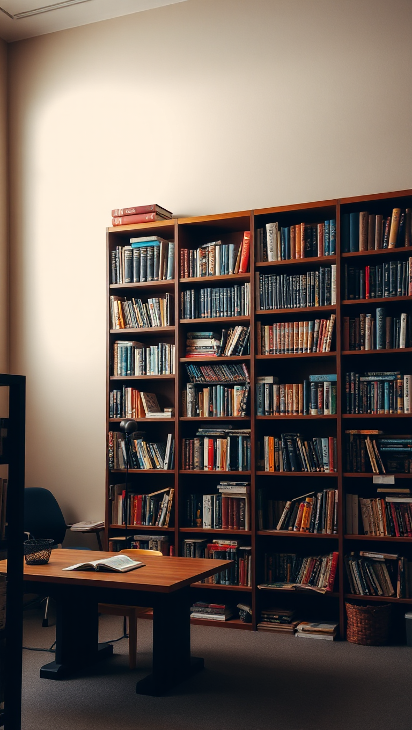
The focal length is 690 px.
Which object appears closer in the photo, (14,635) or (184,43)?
(14,635)

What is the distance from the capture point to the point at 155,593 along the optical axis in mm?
3389

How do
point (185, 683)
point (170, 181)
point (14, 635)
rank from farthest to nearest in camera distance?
point (170, 181) → point (185, 683) → point (14, 635)

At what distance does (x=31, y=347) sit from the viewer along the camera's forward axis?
576 cm

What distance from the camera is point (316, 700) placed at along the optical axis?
10.9 feet

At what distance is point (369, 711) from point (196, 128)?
4109mm

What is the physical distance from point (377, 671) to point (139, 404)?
240 centimetres

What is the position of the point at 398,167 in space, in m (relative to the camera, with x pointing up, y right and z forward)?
(1.34, 1.31, 4.66)

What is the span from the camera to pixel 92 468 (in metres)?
5.47

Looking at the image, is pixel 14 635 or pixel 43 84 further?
pixel 43 84

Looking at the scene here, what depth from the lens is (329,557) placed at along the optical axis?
14.6 feet

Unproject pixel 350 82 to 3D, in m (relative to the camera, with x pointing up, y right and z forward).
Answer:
(1.99, 1.02, 4.84)

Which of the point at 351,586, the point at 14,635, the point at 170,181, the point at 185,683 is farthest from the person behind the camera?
the point at 170,181

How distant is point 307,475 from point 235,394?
0.74 metres

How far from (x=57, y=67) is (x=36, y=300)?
199 cm

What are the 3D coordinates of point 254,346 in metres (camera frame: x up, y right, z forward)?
(0.13, 0.33, 4.69)

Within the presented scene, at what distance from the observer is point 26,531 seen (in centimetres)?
488

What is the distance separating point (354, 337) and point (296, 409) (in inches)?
24.1

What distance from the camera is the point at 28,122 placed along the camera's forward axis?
5.91 metres

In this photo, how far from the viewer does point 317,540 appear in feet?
15.7

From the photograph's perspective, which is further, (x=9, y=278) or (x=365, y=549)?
(x=9, y=278)

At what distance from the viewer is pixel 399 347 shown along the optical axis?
14.4 ft

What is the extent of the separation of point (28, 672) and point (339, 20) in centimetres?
470
